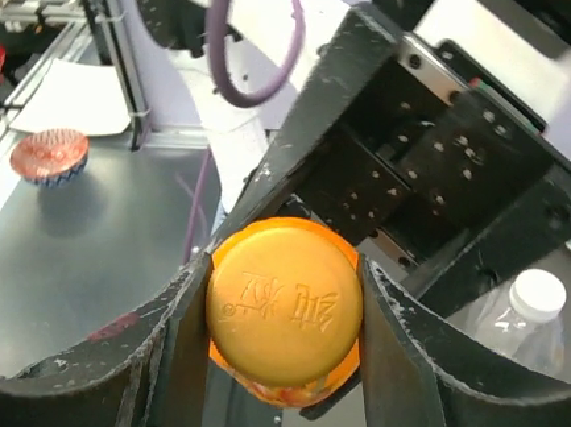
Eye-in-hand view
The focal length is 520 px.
> I'd like to know the width of the orange cap located at x=284, y=294. [cm]
3.7 cm
> Quick one: the orange cap located at x=284, y=294 or the bottle located at x=516, y=320, which is farther out from the camera?
The bottle
